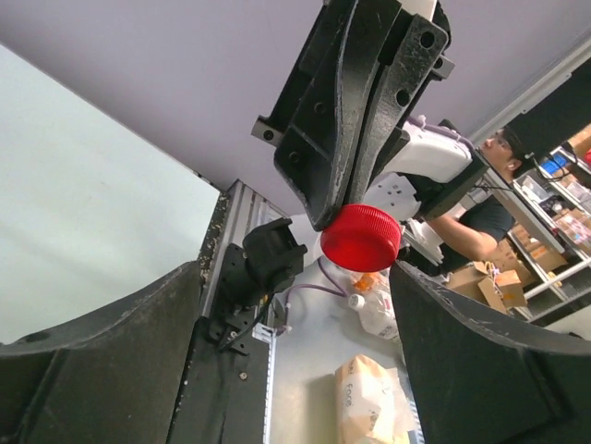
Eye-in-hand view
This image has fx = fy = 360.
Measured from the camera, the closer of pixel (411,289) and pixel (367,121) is pixel (411,289).
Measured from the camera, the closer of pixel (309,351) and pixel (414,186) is pixel (414,186).
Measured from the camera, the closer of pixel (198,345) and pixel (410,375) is pixel (410,375).
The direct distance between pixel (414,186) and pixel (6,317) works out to 50.2cm.
